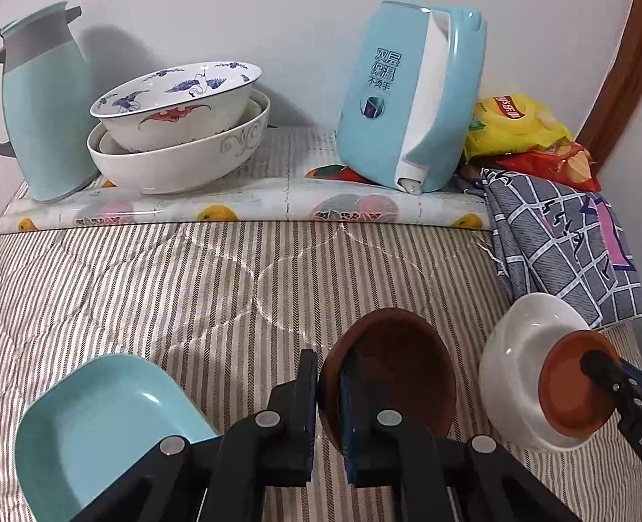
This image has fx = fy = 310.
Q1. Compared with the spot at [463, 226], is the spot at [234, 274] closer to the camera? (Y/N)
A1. Y.

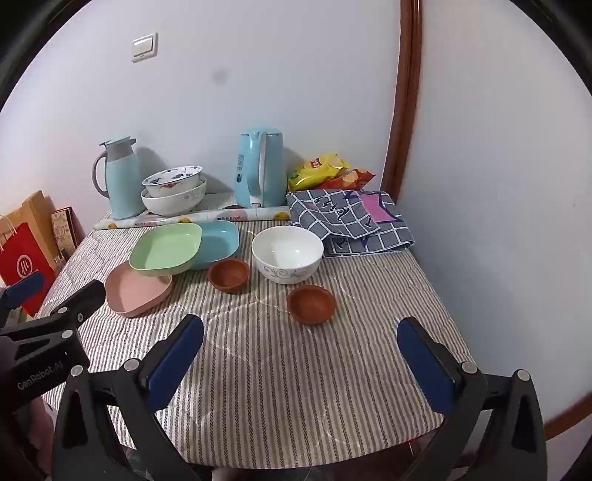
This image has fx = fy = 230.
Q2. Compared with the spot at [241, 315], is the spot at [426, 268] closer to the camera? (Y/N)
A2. N.

